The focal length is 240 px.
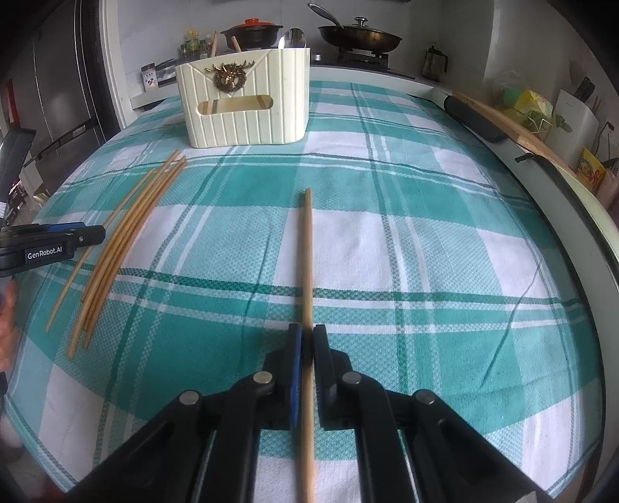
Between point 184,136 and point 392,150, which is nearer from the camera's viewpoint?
point 392,150

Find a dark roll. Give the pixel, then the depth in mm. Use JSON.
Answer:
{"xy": [474, 120], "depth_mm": 328}

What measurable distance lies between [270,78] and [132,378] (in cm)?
29.3

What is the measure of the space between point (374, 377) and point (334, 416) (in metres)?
0.054

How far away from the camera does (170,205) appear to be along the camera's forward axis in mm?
195

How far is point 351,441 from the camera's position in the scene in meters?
0.092

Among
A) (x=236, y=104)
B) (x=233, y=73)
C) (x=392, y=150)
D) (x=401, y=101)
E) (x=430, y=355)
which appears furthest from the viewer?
(x=401, y=101)

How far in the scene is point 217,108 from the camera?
0.224 metres

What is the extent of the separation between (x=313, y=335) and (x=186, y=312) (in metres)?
0.082

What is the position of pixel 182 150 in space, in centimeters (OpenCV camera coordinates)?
(-17.1, -16.3, 27.0)

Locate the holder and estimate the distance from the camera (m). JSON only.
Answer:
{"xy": [243, 104], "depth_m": 0.222}

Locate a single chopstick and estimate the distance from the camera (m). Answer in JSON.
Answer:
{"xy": [307, 252], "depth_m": 0.161}

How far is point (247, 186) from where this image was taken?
0.210m

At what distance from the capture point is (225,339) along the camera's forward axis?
0.124 metres

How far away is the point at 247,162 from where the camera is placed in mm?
238

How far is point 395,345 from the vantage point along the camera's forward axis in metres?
0.124

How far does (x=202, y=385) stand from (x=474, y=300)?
184mm

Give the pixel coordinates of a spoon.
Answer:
(292, 39)

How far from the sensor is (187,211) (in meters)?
0.189

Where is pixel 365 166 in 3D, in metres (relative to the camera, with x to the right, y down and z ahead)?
(0.065, -0.109, 0.235)

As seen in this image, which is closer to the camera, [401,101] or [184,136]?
[184,136]

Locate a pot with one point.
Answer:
(252, 33)

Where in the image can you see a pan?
[359,37]
